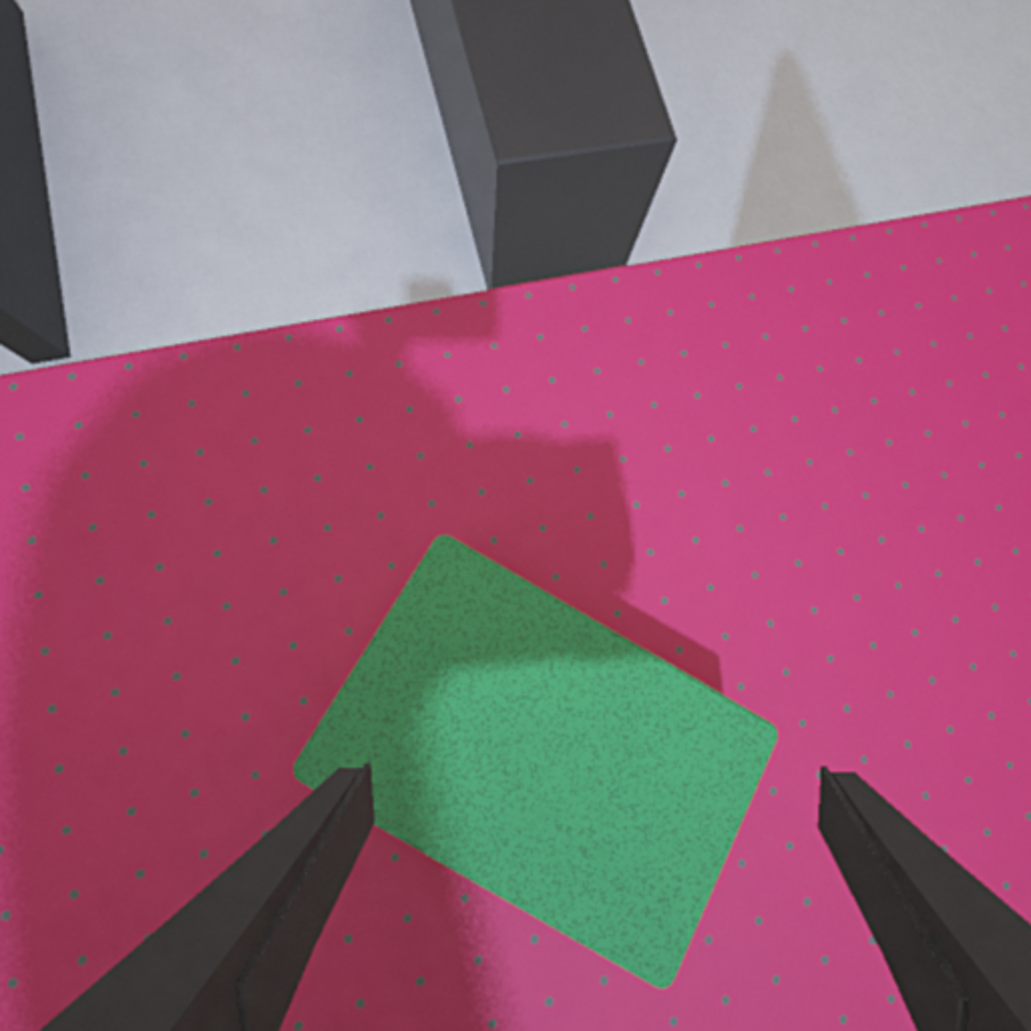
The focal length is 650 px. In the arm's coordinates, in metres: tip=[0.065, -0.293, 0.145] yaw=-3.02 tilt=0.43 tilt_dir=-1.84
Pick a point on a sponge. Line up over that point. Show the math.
Sponge: pixel (545, 758)
Going straight down, the gripper lands at: (545, 732)
Gap right in the picture ≈ 0.000 m
Gap up in the picture ≈ -0.006 m
Picture right, in the arm's axes = (cos(yaw), sin(yaw)) = (cos(-3.02), sin(-3.02)) = (-0.993, -0.121)
Picture up, in the arm's axes = (-sin(yaw), cos(yaw)) = (0.121, -0.993)
Move = gap right × picture right + gap up × picture up = 0.000 × (-0.993, -0.121) + (-0.006) × (0.121, -0.993) = (-0.001, 0.006) m
Goal = tip + move = (0.065, -0.293) + (-0.001, 0.006) = (0.064, -0.287) m
Length of the move = √((-0.001)² + 0.006²) = 0.006 m
Lined up before moving (within 0.02 m)? 0.006 < 0.02, so yes
